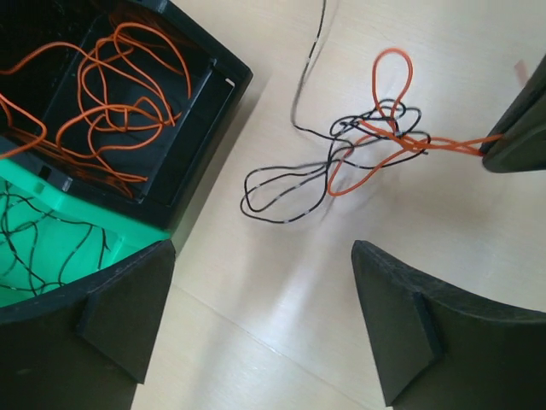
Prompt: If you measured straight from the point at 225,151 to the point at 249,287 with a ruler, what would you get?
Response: 99 mm

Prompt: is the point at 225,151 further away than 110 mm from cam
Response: yes

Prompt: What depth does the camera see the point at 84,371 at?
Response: 80 mm

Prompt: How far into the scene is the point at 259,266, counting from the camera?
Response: 230 mm

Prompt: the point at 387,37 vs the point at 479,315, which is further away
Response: the point at 387,37

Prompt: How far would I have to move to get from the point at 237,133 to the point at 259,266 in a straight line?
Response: 97 mm

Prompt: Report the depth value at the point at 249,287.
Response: 230 mm

